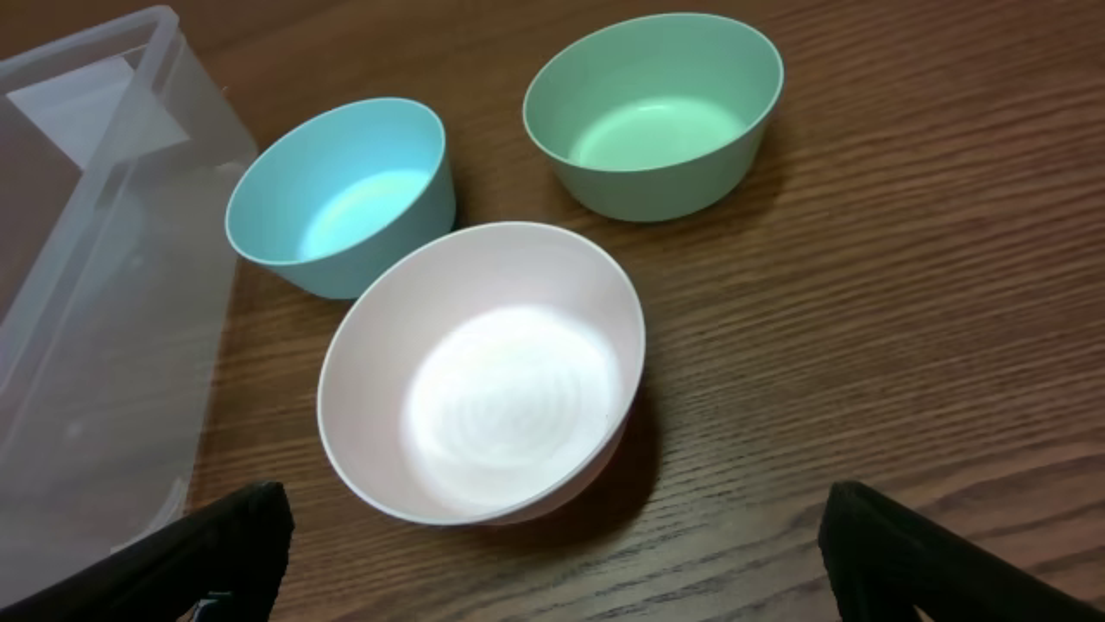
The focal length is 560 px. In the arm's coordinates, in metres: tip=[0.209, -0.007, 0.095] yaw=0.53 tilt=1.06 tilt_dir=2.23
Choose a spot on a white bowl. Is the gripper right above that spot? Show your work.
White bowl: at (484, 374)
Going straight down, the gripper lands at: (622, 605)
Gap right in the image ≈ -0.053 m
Gap up in the image ≈ 0.089 m
Image right, in the arm's axes = (cos(yaw), sin(yaw)) = (cos(0.53), sin(0.53)) = (0.863, 0.506)
Image up, in the arm's axes = (-sin(yaw), cos(yaw)) = (-0.506, 0.863)
Move = gap right × image right + gap up × image up = -0.053 × (0.863, 0.506) + 0.089 × (-0.506, 0.863) = (-0.091, 0.050) m
New position = tip + move = (0.209, -0.007) + (-0.091, 0.050) = (0.118, 0.043) m
Length of the move = √((-0.091)² + 0.050²) = 0.104 m
Lined up (within 0.02 m)? 0.104 ≥ 0.02, so no
